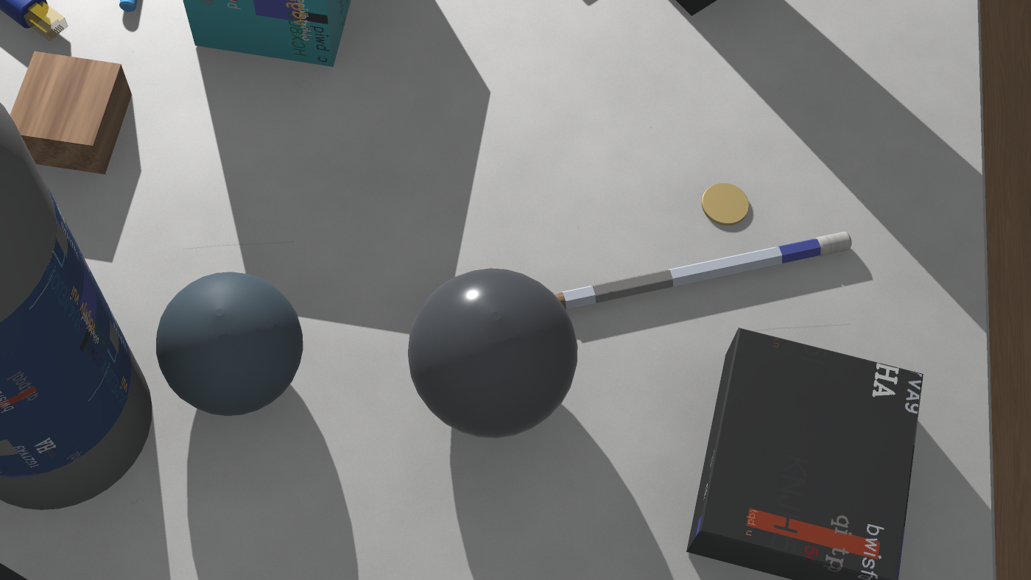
Operator: how far apart the ball at x=493, y=352 and the coin at x=725, y=204
Robot: 16.0 centimetres.
Operator: Could you estimate how far the ball at x=493, y=352 is from the camera?
Robot: 48.4 centimetres.
Operator: Depth reading at the point at x=85, y=167?
Robot: 58.0 centimetres.
Operator: How far does the point at x=467, y=363 lie from the point of view of this shot?
Robot: 48.5 centimetres.
Operator: depth check: the pencil at x=705, y=270 beyond the point at x=67, y=250? Answer yes or no.
Robot: Yes.
Operator: in the picture how much farther away the point at x=867, y=362 is than the point at x=85, y=267
Robot: 9.1 centimetres.
Operator: What's the range from the camera to the coin at x=725, y=204?
Robot: 59.0 centimetres.
